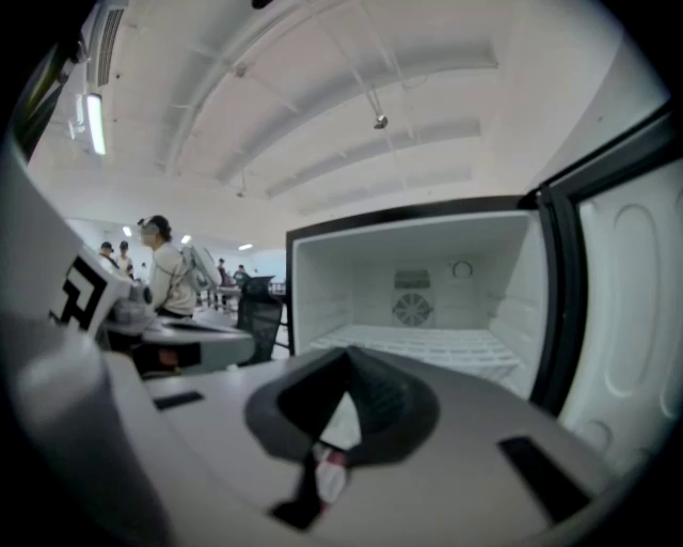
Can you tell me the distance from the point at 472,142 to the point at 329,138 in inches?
104.58

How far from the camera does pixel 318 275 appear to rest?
0.337m

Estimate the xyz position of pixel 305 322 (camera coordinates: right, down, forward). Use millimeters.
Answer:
(-76, 102, 297)

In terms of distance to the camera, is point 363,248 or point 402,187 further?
point 402,187

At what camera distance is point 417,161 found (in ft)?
9.043

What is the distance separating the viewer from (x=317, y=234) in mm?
259

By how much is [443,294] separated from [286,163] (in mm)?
3758

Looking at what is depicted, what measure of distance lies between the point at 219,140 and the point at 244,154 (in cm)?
54.6

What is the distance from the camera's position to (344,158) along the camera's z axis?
2940mm

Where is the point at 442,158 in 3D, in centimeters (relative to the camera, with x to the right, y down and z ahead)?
(194.7, -221.5, 254.9)

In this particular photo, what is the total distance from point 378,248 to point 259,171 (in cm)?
397.6

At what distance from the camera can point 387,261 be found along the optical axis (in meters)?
0.408

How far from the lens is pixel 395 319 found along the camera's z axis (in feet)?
1.287

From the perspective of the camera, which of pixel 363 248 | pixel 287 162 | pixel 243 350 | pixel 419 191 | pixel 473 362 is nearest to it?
pixel 243 350

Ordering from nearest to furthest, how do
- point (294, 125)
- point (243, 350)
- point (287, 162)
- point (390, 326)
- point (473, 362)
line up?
point (243, 350) < point (473, 362) < point (390, 326) < point (294, 125) < point (287, 162)

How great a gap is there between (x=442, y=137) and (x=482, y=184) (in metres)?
1.769

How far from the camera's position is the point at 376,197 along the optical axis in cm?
395.6

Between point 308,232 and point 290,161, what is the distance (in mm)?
3586

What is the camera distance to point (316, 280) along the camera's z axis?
0.329 metres

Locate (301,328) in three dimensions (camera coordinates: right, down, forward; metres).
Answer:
(-0.082, 0.111, 0.286)

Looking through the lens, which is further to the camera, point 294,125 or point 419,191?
point 419,191

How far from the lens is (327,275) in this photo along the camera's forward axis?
36.0 cm

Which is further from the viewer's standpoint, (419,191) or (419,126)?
(419,191)
